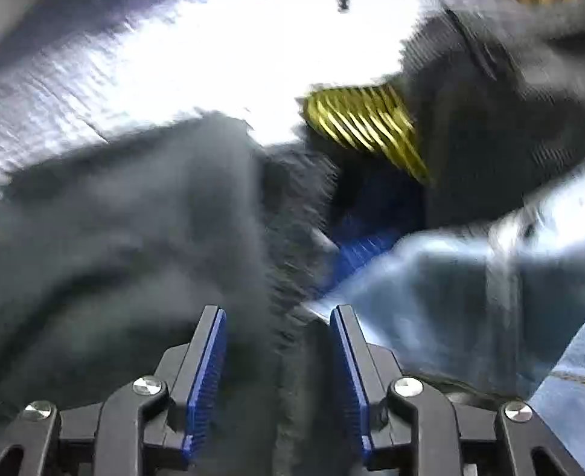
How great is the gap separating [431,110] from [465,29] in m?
0.048

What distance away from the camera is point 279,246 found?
0.227 m

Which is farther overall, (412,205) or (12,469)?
(412,205)

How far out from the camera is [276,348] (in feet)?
0.629

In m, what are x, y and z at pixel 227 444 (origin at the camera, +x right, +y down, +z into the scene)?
(-0.031, 0.104, 0.165)

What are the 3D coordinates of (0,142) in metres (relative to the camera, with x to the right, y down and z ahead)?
(-0.409, -0.130, 0.392)

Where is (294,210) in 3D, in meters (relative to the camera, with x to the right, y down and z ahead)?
(0.001, -0.018, 0.242)

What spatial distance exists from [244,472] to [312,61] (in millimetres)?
347

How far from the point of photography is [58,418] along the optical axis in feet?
0.204

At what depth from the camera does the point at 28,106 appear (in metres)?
0.429

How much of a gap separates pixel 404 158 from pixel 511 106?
6.9cm

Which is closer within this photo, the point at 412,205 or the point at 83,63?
the point at 412,205

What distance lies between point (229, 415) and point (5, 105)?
0.613m

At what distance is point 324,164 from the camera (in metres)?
0.260

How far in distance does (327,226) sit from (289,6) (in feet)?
1.179

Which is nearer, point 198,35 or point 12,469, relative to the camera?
point 12,469

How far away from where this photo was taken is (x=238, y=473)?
0.513ft

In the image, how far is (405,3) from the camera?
0.400 meters

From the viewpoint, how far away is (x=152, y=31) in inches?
18.30

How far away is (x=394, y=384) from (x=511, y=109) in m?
0.136

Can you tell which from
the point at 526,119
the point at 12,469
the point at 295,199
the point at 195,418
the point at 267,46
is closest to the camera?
the point at 12,469

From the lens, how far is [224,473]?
0.514 ft

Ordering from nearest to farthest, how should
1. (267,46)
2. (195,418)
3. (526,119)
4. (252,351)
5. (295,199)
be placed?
(195,418) → (526,119) → (252,351) → (295,199) → (267,46)
